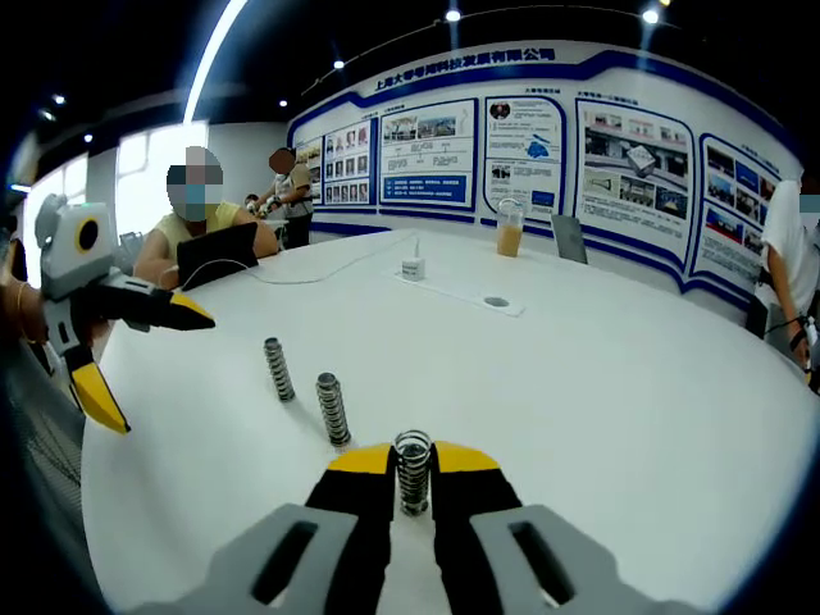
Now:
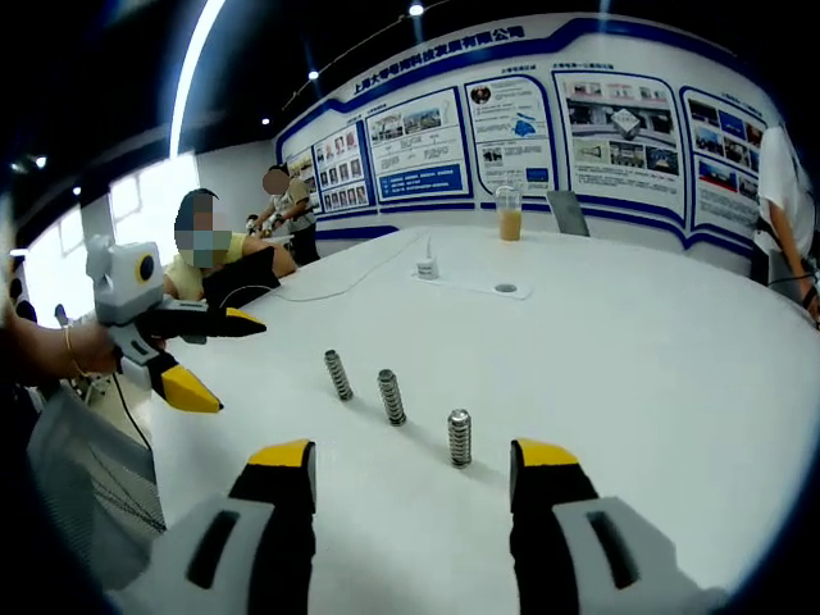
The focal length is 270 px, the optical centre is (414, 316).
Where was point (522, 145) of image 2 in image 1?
[532, 167]
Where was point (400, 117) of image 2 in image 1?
[415, 120]
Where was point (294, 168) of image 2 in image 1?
[302, 155]
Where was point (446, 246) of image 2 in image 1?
[438, 251]
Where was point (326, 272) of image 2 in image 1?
[307, 258]
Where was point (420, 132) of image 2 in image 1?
[433, 138]
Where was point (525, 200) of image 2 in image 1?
[528, 222]
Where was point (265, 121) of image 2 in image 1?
[283, 103]
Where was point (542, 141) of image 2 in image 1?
[553, 166]
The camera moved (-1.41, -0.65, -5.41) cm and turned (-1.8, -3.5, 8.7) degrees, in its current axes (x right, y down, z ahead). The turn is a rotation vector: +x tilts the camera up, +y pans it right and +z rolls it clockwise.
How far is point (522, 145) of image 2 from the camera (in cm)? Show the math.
Match in image 1: (532, 167)
Lens distortion: too large to triangulate
Depth by eye ≈ 167.1 cm
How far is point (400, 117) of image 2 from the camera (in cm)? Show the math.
Match in image 1: (415, 120)
Lens distortion: too large to triangulate
Depth by eye ≈ 216.2 cm
